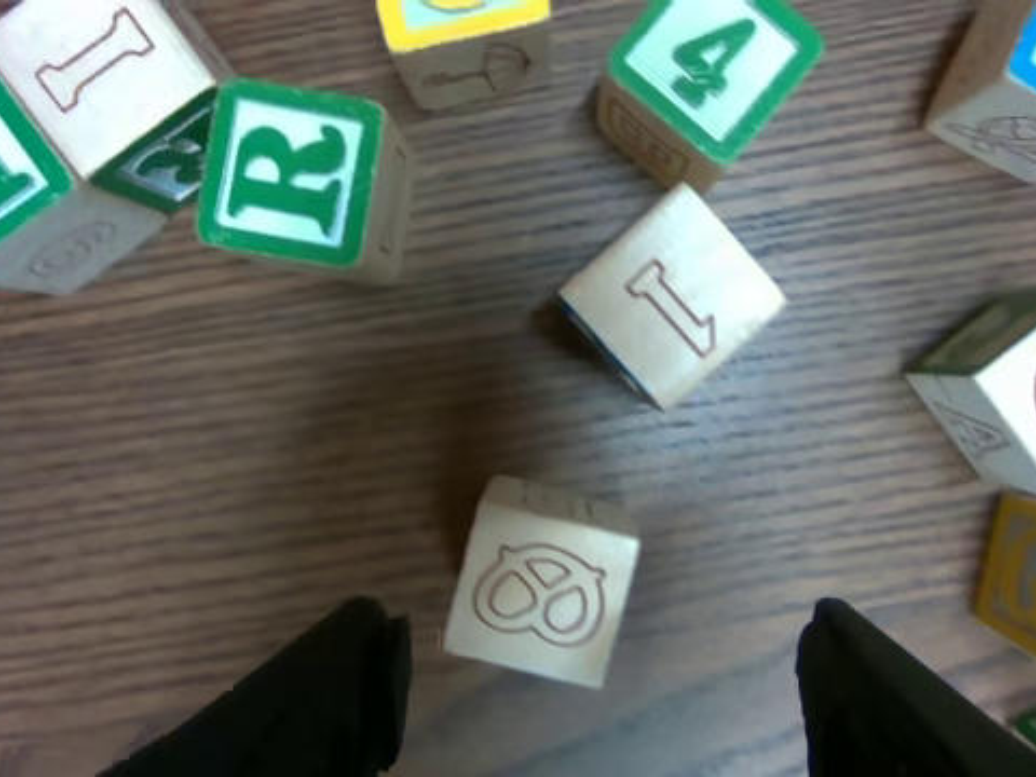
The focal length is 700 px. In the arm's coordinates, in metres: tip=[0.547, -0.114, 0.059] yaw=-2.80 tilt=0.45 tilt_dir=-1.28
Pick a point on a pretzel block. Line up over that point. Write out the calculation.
Pretzel block: at (542, 583)
Spot straight below the gripper: (570, 576)
Error right in the picture ~ -0.005 m
Error up in the picture ~ -0.001 m
Picture right, in the arm's axes = (cos(yaw), sin(yaw)) = (cos(-2.80), sin(-2.80)) = (-0.942, -0.335)
Picture up, in the arm's axes = (-sin(yaw), cos(yaw)) = (0.335, -0.942)
Move = error right * picture right + error up * picture up = -0.005 * (-0.942, -0.335) + (-0.001) * (0.335, -0.942) = (0.004, 0.003) m
Goal = tip + move = (0.547, -0.114) + (0.004, 0.003) = (0.551, -0.111) m
Length of the move = sqrt(0.004**2 + 0.003**2) = 0.005 m
Lined up already (within 0.02 m)? 0.005 < 0.02, so yes
